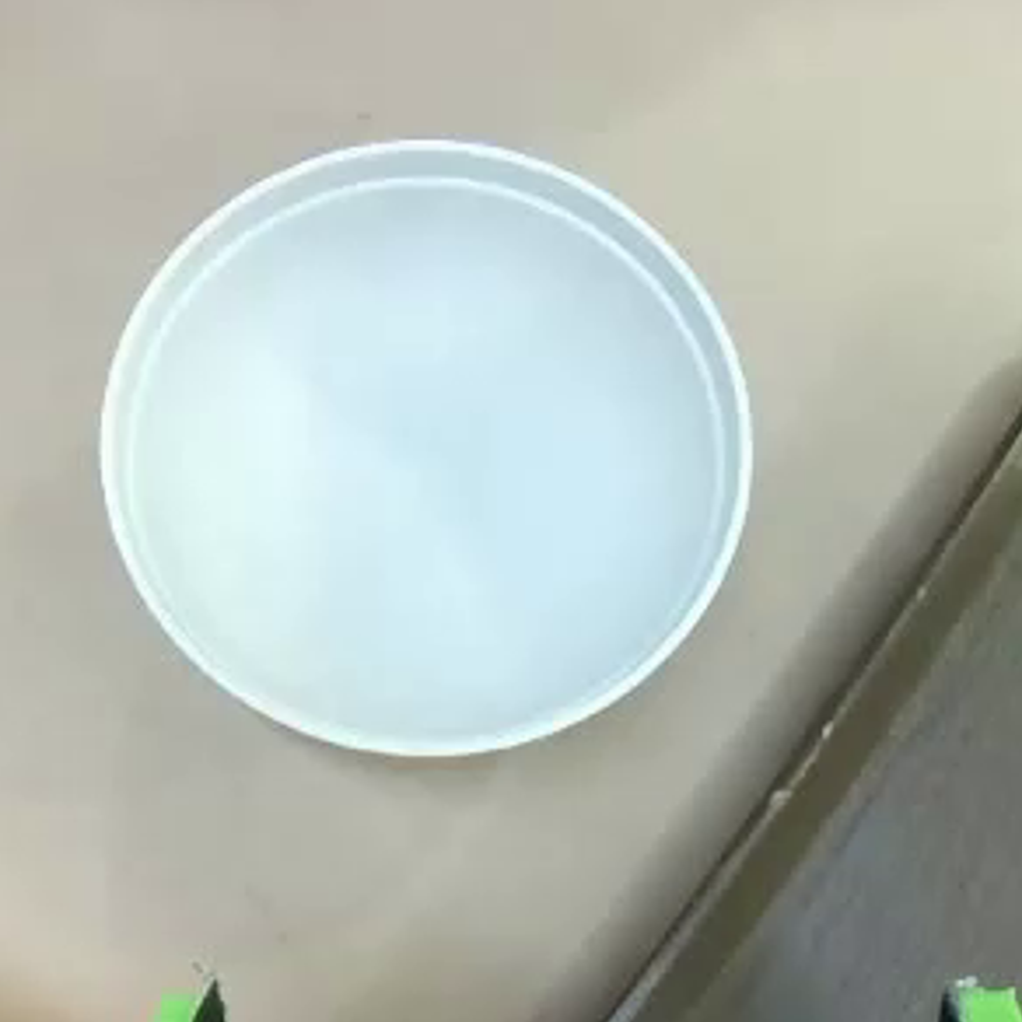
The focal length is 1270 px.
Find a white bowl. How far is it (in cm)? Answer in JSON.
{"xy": [425, 411], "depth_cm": 26.2}
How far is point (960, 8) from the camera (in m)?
0.301
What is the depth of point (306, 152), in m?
0.270
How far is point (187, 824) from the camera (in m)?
0.243
